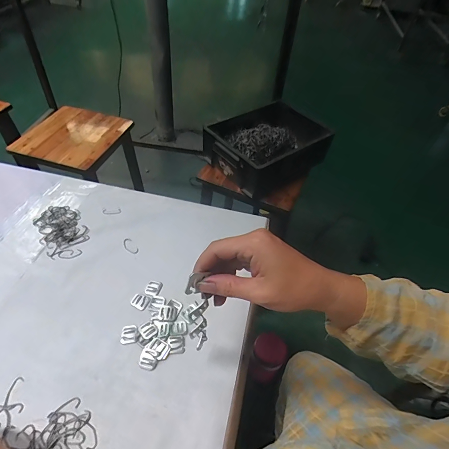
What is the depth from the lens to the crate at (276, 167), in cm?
98.0
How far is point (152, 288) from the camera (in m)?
0.509
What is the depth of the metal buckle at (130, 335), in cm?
45.8
